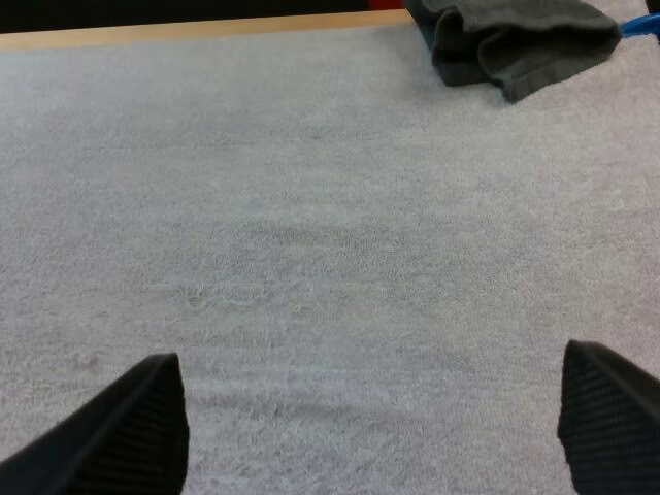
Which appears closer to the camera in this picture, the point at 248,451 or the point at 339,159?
the point at 248,451

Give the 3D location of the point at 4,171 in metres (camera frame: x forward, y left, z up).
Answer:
(0.580, 0.305, 0.078)

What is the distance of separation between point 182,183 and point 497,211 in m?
0.260

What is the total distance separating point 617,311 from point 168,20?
612 mm

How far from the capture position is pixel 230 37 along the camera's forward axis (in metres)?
0.698

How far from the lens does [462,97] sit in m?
0.560

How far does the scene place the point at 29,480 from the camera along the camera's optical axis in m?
0.070

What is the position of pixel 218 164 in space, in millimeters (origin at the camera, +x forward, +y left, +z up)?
(542, 103, 80)

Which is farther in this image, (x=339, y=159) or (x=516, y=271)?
(x=339, y=159)

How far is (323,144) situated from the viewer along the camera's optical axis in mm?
541

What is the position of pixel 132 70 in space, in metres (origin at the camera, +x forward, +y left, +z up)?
(0.675, 0.219, 0.199)

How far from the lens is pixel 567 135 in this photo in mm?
504

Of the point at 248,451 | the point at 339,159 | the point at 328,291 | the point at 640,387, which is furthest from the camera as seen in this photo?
the point at 339,159

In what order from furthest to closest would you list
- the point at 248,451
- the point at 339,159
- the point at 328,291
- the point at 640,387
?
the point at 339,159 > the point at 328,291 > the point at 248,451 > the point at 640,387

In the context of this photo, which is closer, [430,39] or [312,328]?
[312,328]

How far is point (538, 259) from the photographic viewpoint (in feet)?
1.378

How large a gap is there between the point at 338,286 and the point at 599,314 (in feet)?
0.540

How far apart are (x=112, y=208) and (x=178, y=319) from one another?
146 mm

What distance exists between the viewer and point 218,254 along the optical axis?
466 millimetres

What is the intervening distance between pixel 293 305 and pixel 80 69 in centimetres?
44.0

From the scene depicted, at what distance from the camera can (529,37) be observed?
542mm

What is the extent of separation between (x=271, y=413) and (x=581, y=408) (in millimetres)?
281

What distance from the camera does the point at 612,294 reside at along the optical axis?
1.288 feet
